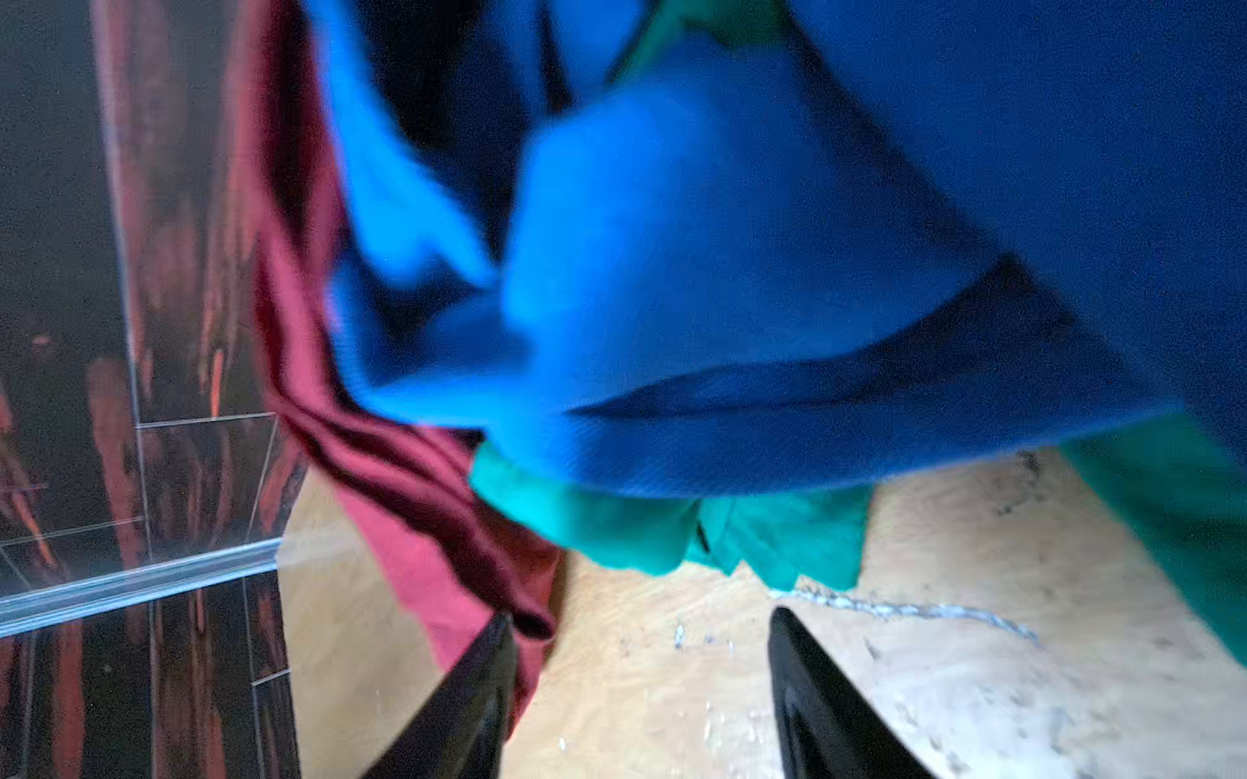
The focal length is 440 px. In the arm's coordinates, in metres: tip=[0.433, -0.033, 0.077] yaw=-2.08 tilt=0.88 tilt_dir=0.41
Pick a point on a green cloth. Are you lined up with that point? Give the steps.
Green cloth: pixel (790, 533)
Going straight down, the gripper lands at: (744, 563)
Gap right in the image ≈ 0.016 m
Gap up in the image ≈ 0.013 m
Image right, in the arm's axes = (cos(yaw), sin(yaw)) = (cos(-2.08), sin(-2.08)) = (-0.487, -0.873)
Image up, in the arm's axes = (-sin(yaw), cos(yaw)) = (0.873, -0.487)
Move = gap right × image right + gap up × image up = 0.016 × (-0.487, -0.873) + 0.013 × (0.873, -0.487) = (0.004, -0.020) m
Goal = tip + move = (0.433, -0.033) + (0.004, -0.020) = (0.437, -0.053) m
Distance to move = √(0.004² + (-0.020)²) = 0.02040 m
Lined up (within 0.02 m)? 0.02040 ≥ 0.02, so no
